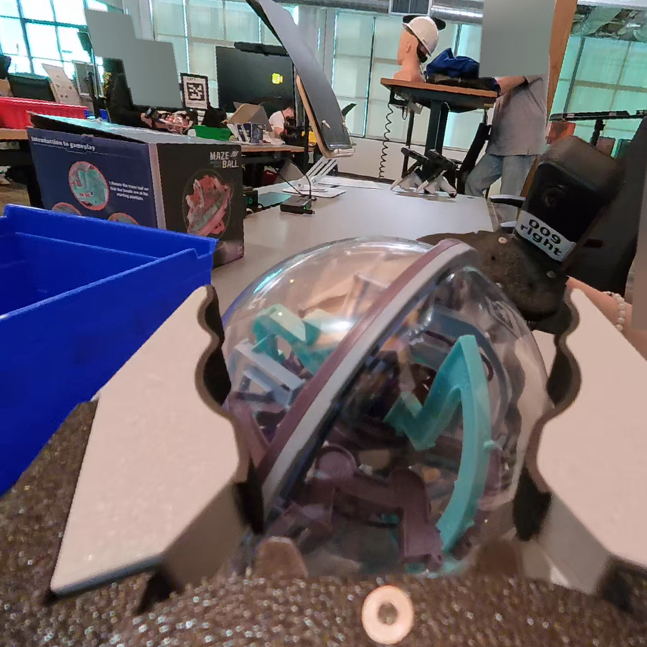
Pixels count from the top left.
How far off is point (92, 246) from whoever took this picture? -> I'd estimate 42.8 centimetres.
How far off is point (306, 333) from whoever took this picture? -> I'd estimate 14.4 centimetres.
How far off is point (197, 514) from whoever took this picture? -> I'd estimate 6.8 centimetres.
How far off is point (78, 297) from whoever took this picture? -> I'd estimate 26.6 centimetres.
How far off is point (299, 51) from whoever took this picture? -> I'd estimate 131.7 centimetres.
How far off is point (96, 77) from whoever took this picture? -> I'd estimate 427.3 centimetres.
